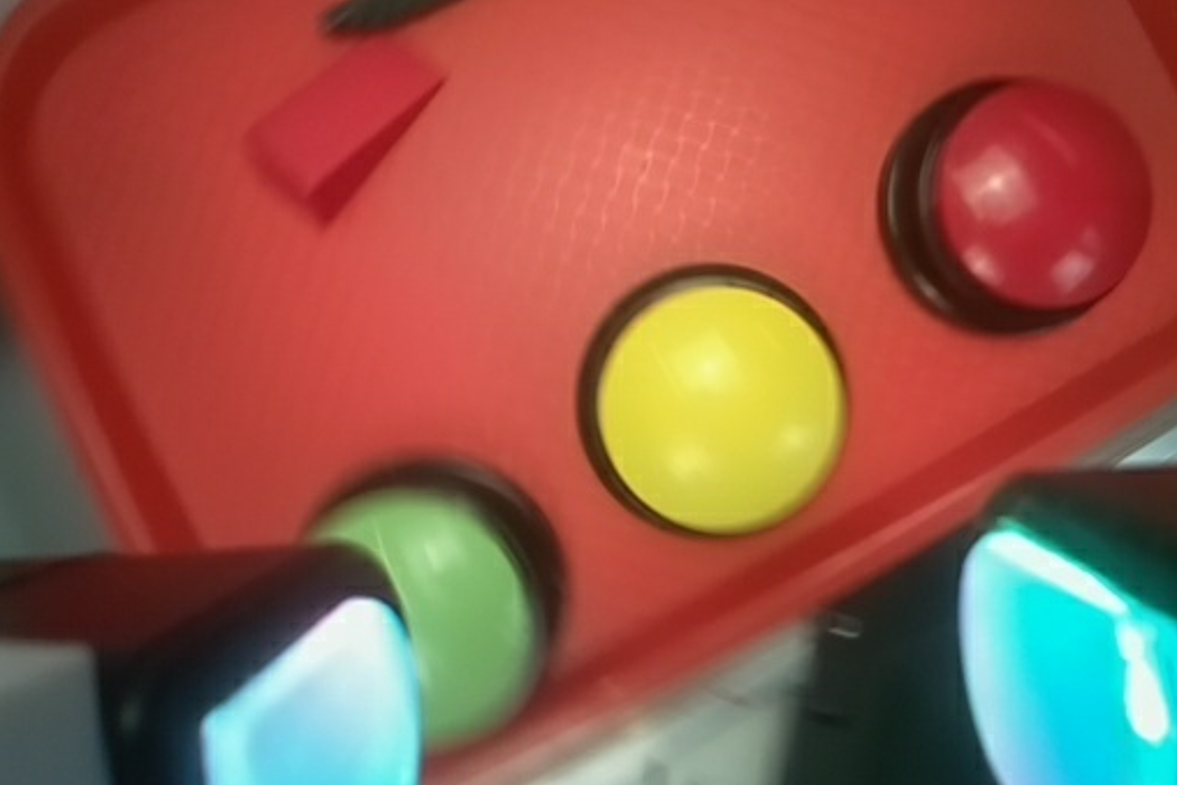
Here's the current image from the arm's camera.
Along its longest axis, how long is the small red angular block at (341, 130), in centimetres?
Looks like 6.2 centimetres.
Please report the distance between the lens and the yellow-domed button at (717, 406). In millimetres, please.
Approximately 221 millimetres.
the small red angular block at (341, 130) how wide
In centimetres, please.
Close to 3.3 centimetres.
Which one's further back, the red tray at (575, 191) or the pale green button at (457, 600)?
The red tray is more distant.
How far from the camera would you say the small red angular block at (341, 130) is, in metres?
It's about 0.246 metres away.
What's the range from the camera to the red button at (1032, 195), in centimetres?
About 23.4 centimetres.
